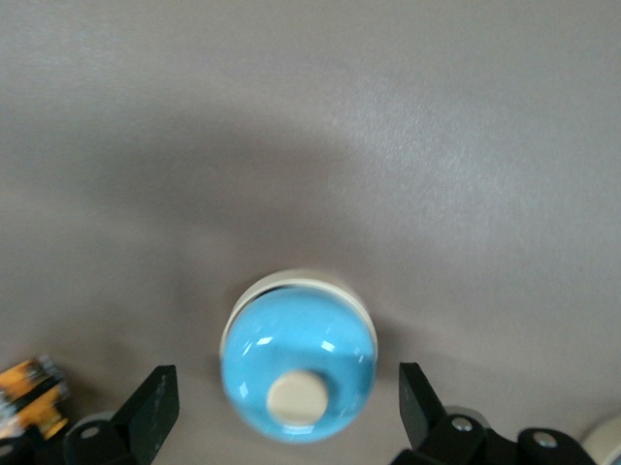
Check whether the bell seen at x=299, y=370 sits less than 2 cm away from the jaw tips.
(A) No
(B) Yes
A
